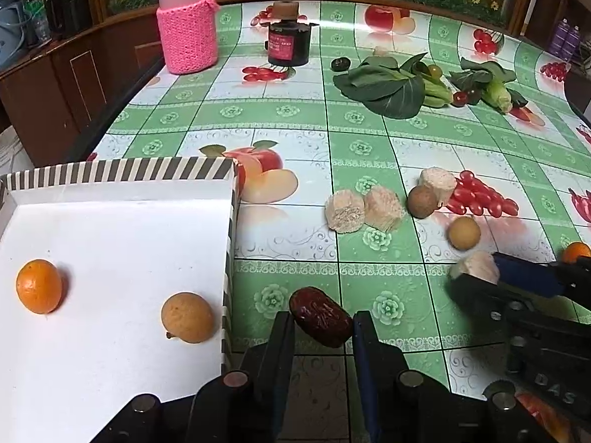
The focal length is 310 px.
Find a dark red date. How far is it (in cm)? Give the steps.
Pixel: (320, 316)
Endpoints: (292, 293), (346, 340)
Apparent size = √((346 - 292)² + (340 - 293)²) = 72 px
Actual size ≈ 2.8 cm
Distance from the camera = focal length · actual size / apparent size = 310 · 2.8 / 72 = 12.1 cm
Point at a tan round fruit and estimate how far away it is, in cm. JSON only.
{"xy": [188, 317], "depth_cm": 13.8}
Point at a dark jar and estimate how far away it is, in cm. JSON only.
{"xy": [289, 42], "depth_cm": 33.7}
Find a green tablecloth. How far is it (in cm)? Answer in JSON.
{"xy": [286, 123], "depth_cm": 28.0}
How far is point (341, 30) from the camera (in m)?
0.44
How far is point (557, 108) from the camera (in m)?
0.44
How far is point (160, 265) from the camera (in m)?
0.17
